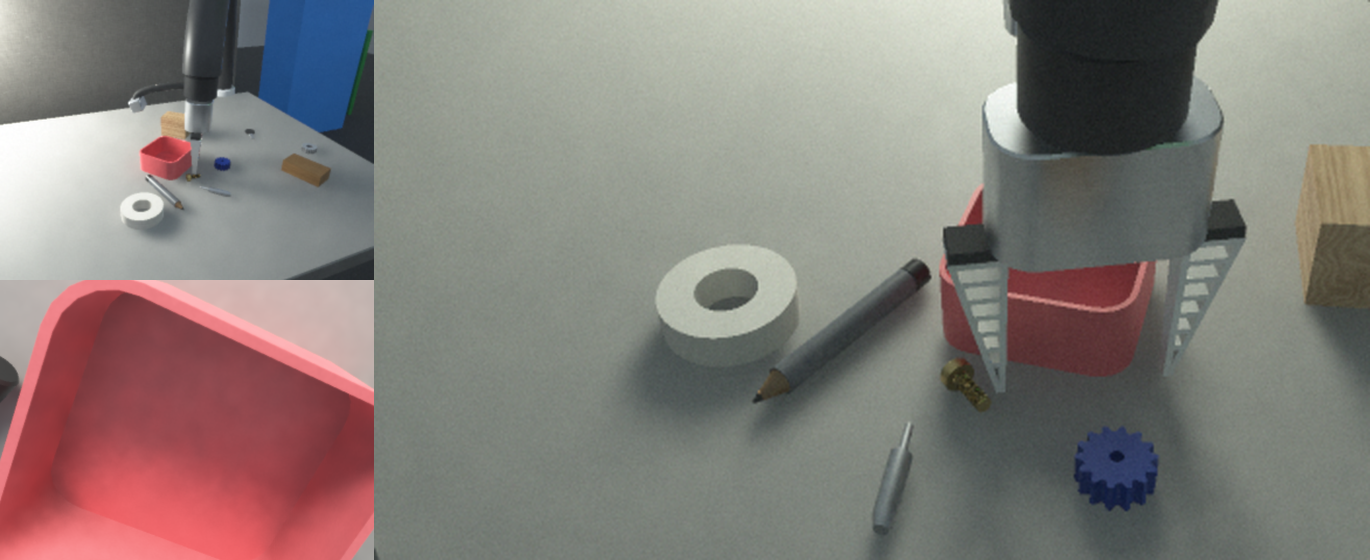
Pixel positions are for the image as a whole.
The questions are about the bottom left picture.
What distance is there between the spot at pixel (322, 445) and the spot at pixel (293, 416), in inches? 0.6 inches
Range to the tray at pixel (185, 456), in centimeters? 12.8 centimeters
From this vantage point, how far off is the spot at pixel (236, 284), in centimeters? 11.0 centimeters
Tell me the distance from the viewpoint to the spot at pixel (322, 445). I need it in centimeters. 12.3 centimeters
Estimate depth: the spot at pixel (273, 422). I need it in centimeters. 12.1 centimeters
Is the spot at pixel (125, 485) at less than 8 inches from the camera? yes
